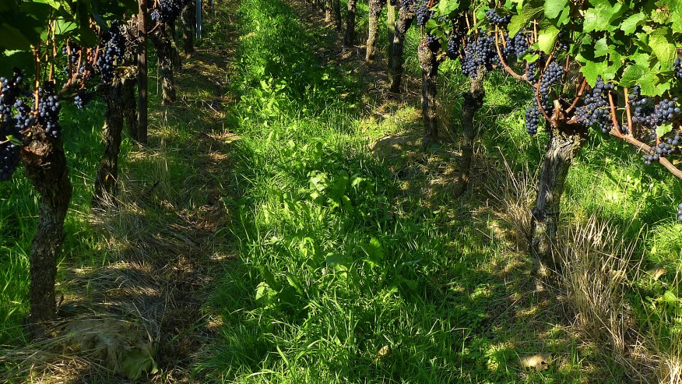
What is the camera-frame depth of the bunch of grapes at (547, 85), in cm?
383.8
